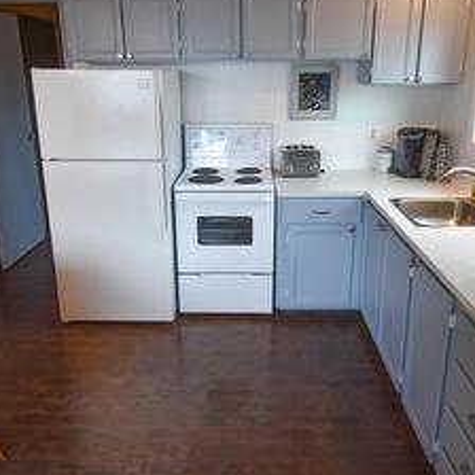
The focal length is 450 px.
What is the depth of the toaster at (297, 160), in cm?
309.6
